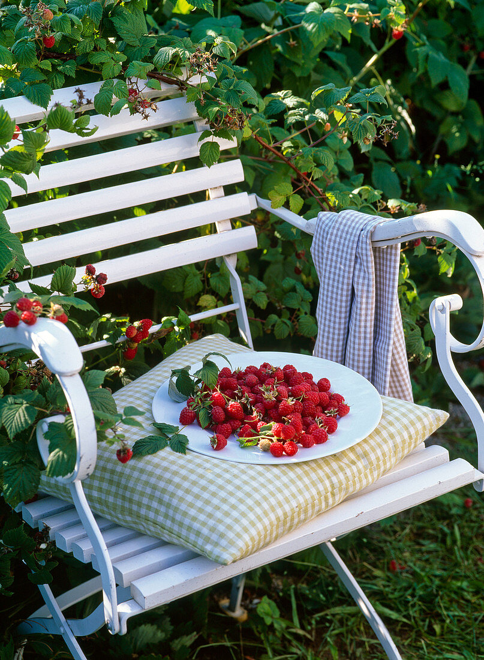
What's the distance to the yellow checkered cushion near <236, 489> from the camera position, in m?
Approx. 1.170 meters
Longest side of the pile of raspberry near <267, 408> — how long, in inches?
Approx. 7.8 inches
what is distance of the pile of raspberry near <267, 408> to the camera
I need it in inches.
Approx. 49.5 inches
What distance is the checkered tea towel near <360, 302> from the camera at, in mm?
Approx. 1452 millimeters
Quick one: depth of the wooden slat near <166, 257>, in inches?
Approx. 61.0 inches
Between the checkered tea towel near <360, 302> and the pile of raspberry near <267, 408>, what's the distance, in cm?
Approx. 27.0 centimeters
